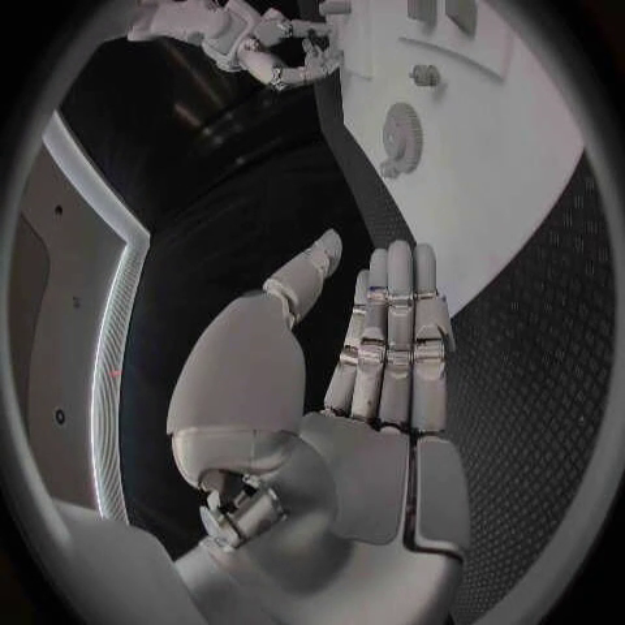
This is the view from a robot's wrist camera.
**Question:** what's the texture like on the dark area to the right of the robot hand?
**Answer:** it has a repeating grid of small raised-looking marks.

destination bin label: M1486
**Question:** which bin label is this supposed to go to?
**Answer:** bin M1486

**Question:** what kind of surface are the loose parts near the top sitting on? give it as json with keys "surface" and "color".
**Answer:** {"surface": "tabletop", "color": "white"}

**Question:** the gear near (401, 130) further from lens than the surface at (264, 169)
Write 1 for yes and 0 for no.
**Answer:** 0

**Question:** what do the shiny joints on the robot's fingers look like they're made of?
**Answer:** they look like polished metal.

